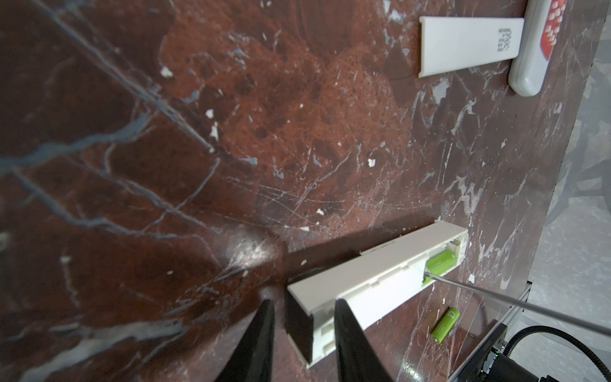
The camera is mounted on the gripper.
If the green battery @ (442, 329) were exchanged with the white remote, would the green battery @ (442, 329) have to travel rightward in the camera's view?
yes

In a coordinate system for this image where y increases upward, would the white remote get a lower y value than the green battery @ (442, 329)?
no

If a strip of tape covers one side edge of the picture far enough to hide the white remote but not the green battery @ (442, 329), which edge is it on: left or right?
right

